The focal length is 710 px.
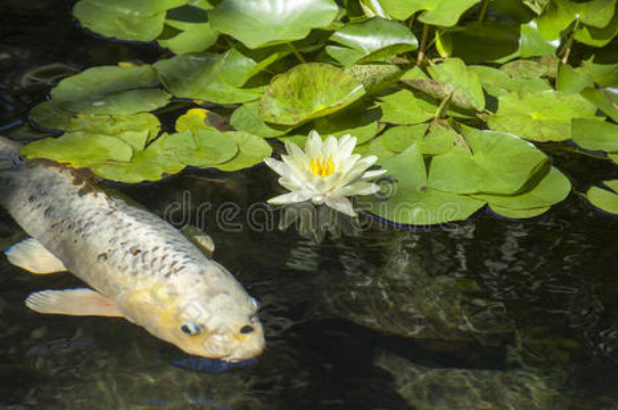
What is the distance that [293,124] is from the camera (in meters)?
3.12

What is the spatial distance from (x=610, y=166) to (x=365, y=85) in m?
1.20

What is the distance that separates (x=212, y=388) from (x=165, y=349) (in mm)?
242

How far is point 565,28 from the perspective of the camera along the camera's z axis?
3.57 metres

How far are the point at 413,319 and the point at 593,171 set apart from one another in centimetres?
129

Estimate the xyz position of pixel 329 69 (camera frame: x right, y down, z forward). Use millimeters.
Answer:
(92, -603, 3163)

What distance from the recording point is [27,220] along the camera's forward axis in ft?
9.34

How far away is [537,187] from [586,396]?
955 mm

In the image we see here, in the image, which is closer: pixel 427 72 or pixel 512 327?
pixel 512 327

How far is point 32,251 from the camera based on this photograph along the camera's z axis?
2.74 meters

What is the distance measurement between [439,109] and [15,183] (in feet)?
6.09

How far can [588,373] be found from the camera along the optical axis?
2379mm

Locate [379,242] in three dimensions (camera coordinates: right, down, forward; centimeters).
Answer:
(29, 15, 287)

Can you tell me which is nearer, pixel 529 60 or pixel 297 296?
pixel 297 296

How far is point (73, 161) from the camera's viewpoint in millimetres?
3009

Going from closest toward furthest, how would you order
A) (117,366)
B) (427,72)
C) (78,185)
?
1. (117,366)
2. (78,185)
3. (427,72)

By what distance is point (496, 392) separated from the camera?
232 cm

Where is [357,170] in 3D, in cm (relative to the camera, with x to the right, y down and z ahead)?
(19, -13, 271)

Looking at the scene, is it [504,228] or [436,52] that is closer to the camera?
[504,228]

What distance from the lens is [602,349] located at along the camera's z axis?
246 cm

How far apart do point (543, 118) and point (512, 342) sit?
129 centimetres

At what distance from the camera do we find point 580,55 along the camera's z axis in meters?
3.82

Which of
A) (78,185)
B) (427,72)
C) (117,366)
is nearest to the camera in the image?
(117,366)
